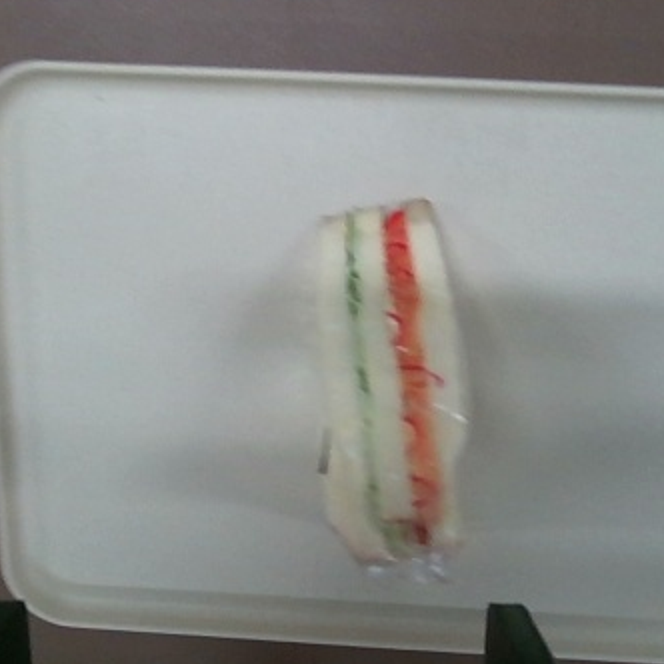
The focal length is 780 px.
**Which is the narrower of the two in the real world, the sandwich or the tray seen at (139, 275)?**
The sandwich.

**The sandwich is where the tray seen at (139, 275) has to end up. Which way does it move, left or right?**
Right.

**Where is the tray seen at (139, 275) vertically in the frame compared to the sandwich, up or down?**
Up.

